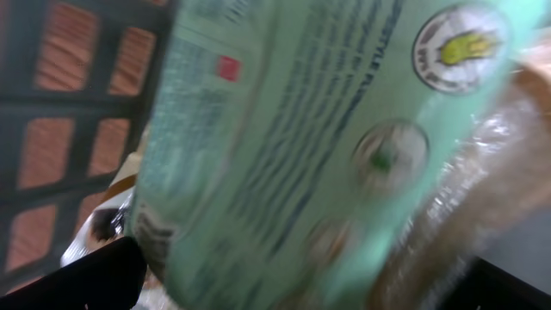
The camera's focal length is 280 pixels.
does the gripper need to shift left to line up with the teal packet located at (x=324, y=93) Nope
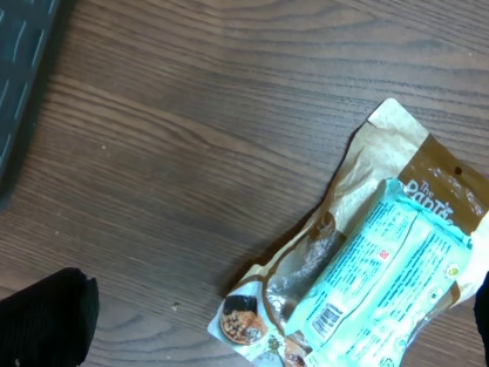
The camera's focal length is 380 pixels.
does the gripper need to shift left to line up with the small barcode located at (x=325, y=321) Nope
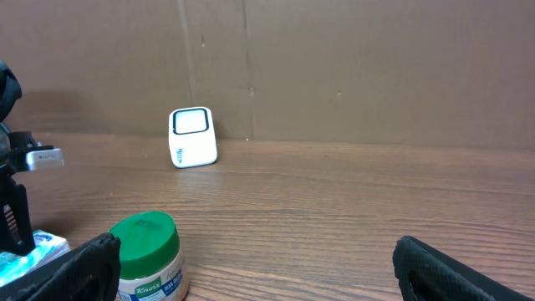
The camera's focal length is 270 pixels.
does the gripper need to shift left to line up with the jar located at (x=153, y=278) Yep
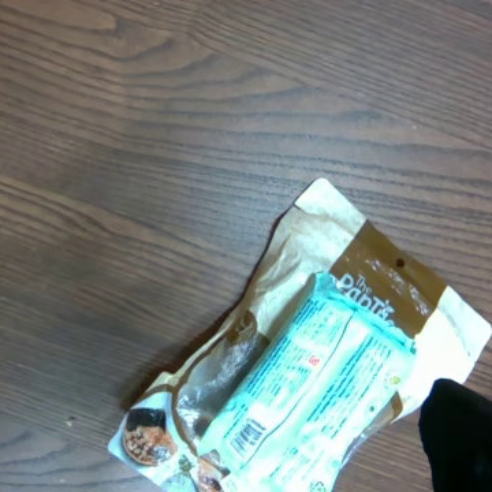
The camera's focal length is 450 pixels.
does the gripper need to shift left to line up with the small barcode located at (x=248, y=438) Nope
